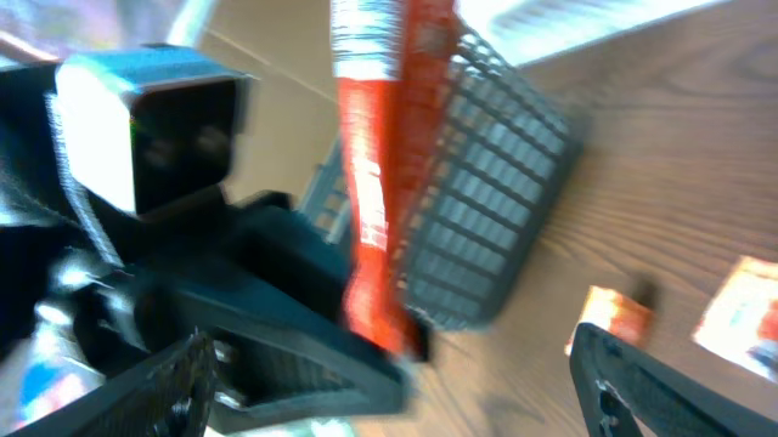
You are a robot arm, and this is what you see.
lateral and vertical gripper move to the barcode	0.001 m left, 0.072 m up
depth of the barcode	0.091 m
